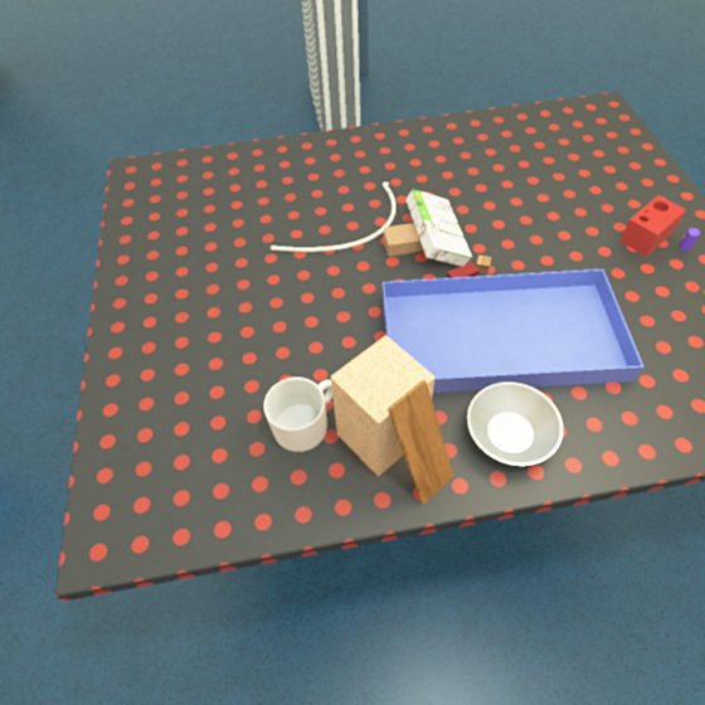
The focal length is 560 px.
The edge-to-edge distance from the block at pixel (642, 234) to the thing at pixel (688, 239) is 1 in.
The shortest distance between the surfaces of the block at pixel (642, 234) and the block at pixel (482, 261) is 9 in.
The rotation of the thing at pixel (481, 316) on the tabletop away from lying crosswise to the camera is 3 deg.
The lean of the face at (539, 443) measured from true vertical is 50 deg.
